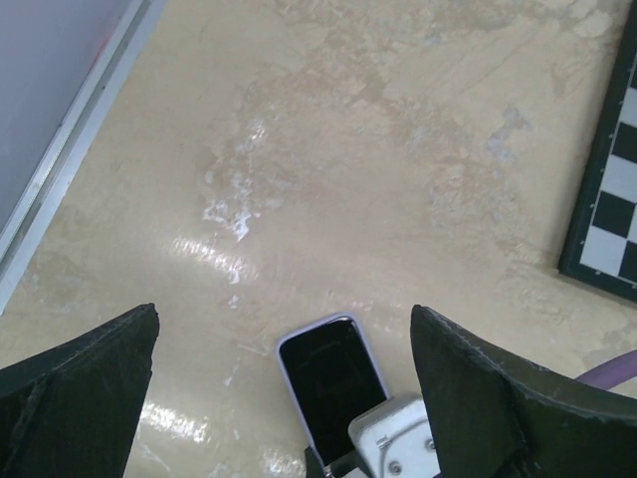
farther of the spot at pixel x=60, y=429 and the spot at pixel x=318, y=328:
the spot at pixel x=318, y=328
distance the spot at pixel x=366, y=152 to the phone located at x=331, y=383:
20.6 centimeters
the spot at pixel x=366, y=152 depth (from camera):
39.7 centimeters
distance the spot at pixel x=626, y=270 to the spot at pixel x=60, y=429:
43.8 centimeters
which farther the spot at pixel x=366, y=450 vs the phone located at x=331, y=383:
the phone located at x=331, y=383
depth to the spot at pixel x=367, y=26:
41.6 centimeters
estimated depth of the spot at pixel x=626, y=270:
38.0 centimeters
